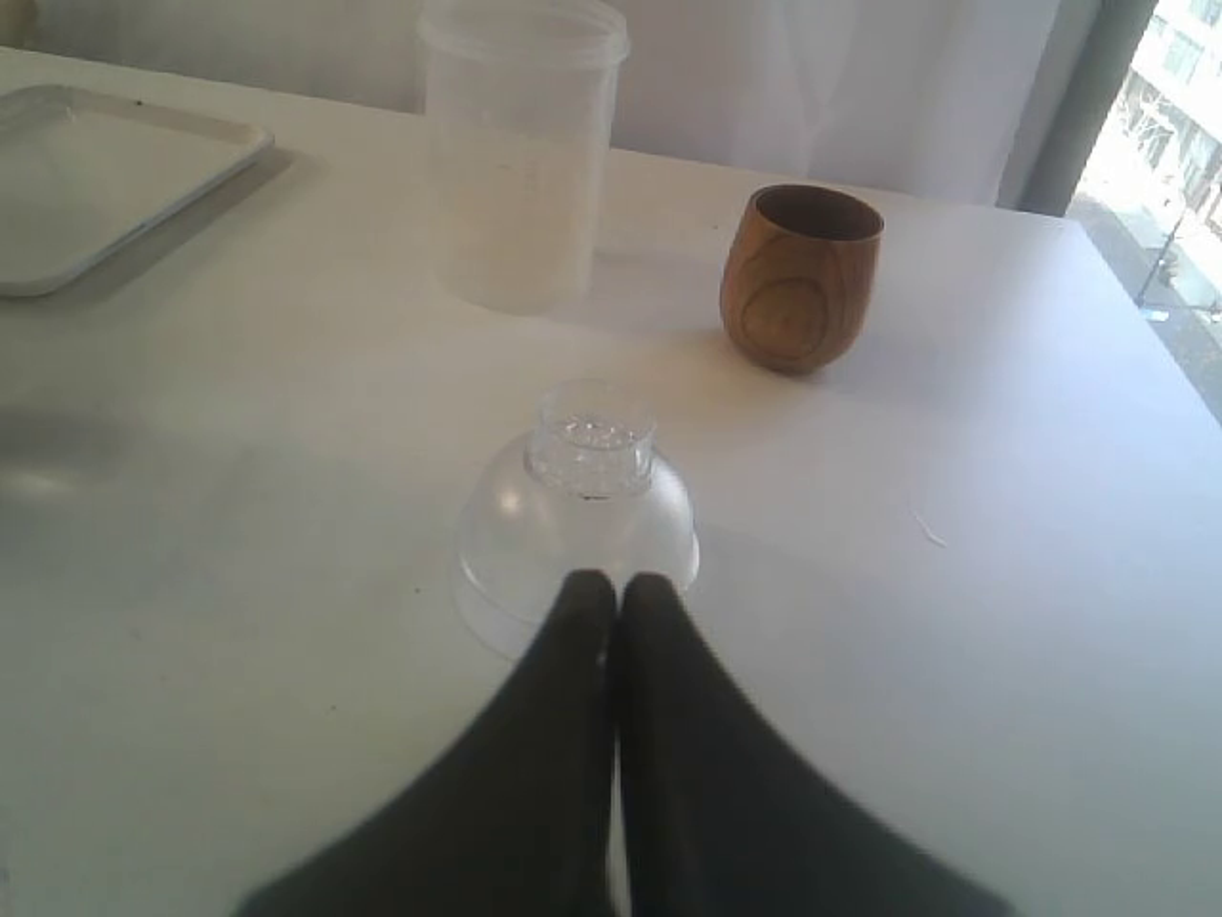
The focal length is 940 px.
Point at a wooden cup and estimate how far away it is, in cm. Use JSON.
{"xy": [804, 256], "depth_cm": 43.7}
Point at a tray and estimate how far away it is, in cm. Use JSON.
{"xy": [96, 167], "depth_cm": 59.2}
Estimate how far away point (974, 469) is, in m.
0.435
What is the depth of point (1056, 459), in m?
0.450
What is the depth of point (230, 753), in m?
0.275
